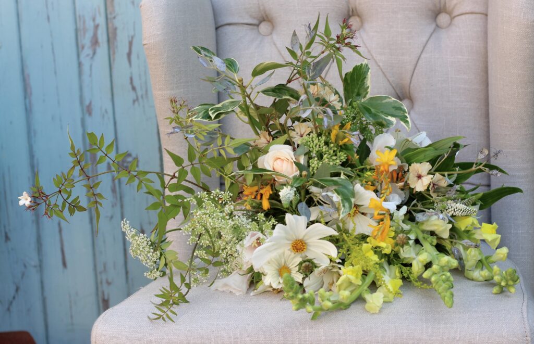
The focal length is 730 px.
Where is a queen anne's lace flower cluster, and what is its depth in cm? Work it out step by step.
Position in the image: (141, 249)
Endpoints: (124, 219), (158, 276)
Size in pixels = √((158 − 124)² + (276 − 219)²) = 66 px
True size ≈ 7.3 cm
Distance from the camera = focal length × true size / size in pixels = 730 × 7.3 / 66 = 80.7 cm
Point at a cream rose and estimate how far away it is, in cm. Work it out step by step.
Position in the image: (281, 162)
Endpoints: (260, 156), (298, 168)
Size in pixels = √((298 − 260)² + (168 − 156)²) = 40 px
True size ≈ 4.3 cm
Distance from the camera = focal length × true size / size in pixels = 730 × 4.3 / 40 = 78.5 cm
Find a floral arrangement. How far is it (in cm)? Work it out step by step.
Position in the image: (303, 189)
Endpoints: (38, 178), (520, 189)
Size in pixels = √((520 − 38)² + (189 − 178)²) = 482 px
True size ≈ 52.8 cm
Distance from the camera = focal length × true size / size in pixels = 730 × 52.8 / 482 = 80.0 cm
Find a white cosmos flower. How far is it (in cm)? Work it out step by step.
Position in the image: (296, 242)
Endpoints: (254, 251), (336, 233)
Size in pixels = √((336 − 254)² + (251 − 233)²) = 84 px
True size ≈ 8.6 cm
Distance from the camera = focal length × true size / size in pixels = 730 × 8.6 / 84 = 74.7 cm
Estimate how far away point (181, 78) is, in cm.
100.7
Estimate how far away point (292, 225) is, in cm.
74.1
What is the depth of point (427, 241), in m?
0.779
